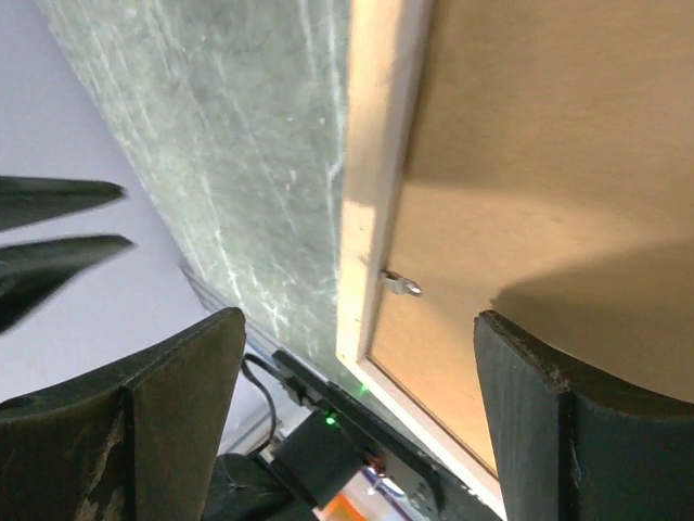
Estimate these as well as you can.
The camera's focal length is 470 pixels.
So which is further, the point at [119, 456] or the point at [120, 29]? point at [120, 29]
How far is the point at [551, 139] from where the picture was taken? Measure in centimetres. Just the number. 10.2
Relative to the camera, is the point at [154, 429] farther off than the point at [114, 99]? True or false? false
How far from the camera would you say the point at [234, 354] is? Measure in centimetres. Just the number. 14.2
Depth of the point at [420, 25] from the viewer? Measure in centimetres. Just the number. 10.6
The point at [551, 139] and the point at [119, 456]: distance? Measure in centimetres. Just the number. 10.5
